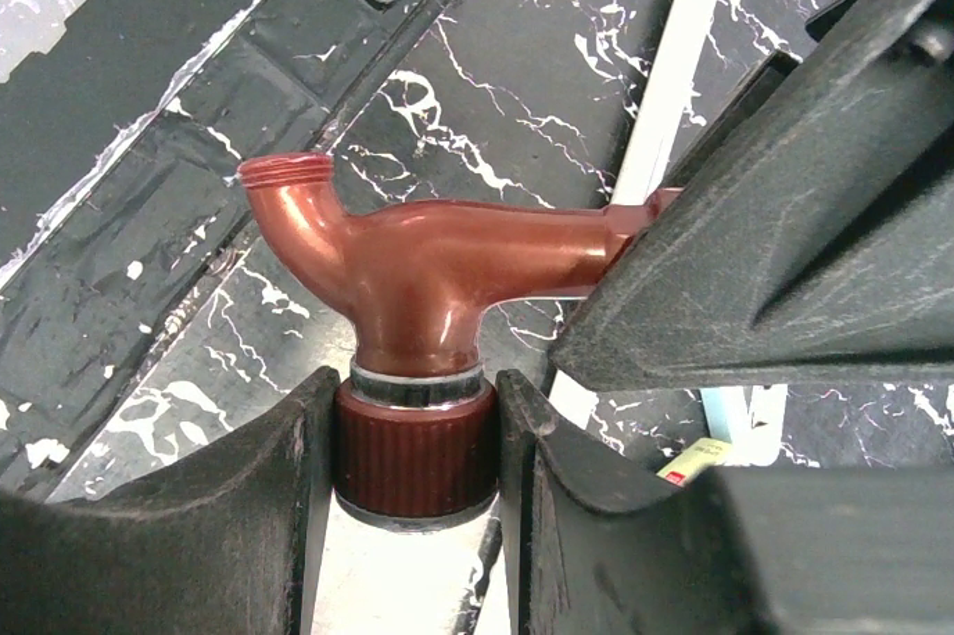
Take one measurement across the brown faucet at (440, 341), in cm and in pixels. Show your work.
True span ≈ 6.4 cm
Edges: (422, 519), (455, 201)
Apparent span = √((455 - 422)² + (519 - 201)²) = 320 px
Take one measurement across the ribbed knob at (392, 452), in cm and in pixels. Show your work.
True span ≈ 3.4 cm
Edges: (334, 452), (497, 452)
Apparent span = 497 - 334 = 163 px
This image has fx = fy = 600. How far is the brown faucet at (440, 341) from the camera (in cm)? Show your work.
Distance = focal length × true span / apparent span = 600 × 6.4 / 320 = 12.0 cm
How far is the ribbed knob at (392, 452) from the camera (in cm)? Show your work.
Distance = focal length × true span / apparent span = 600 × 3.4 / 163 = 12.5 cm
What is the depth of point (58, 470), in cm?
28.1
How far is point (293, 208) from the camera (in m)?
0.122
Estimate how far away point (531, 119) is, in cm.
35.8
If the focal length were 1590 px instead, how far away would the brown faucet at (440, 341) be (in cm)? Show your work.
Distance = focal length × true span / apparent span = 1590 × 6.4 / 320 = 31.8 cm
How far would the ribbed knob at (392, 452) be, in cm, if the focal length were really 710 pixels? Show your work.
Distance = focal length × true span / apparent span = 710 × 3.4 / 163 = 14.8 cm
